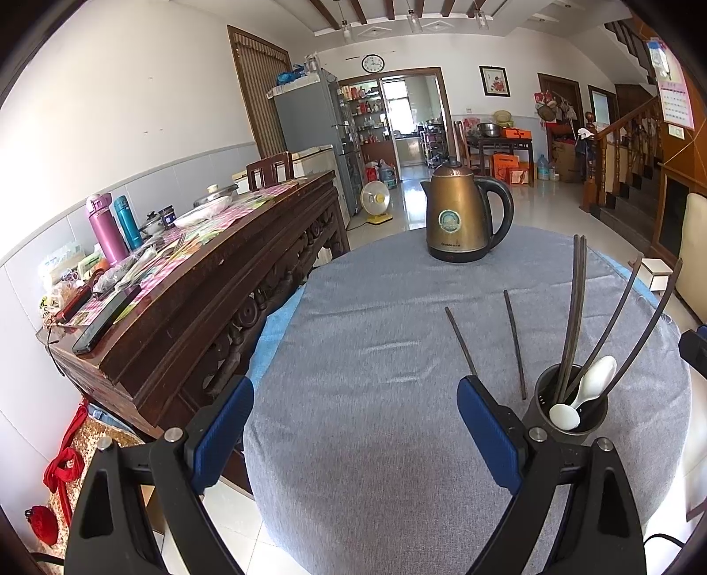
camera depth of the grey tablecloth @ (x=376, y=345) (m): 0.430
depth diff pixel (x=318, y=169) - the bronze electric kettle @ (x=460, y=217) (m): 1.418
carved dark-wood sideboard in frame: Yes
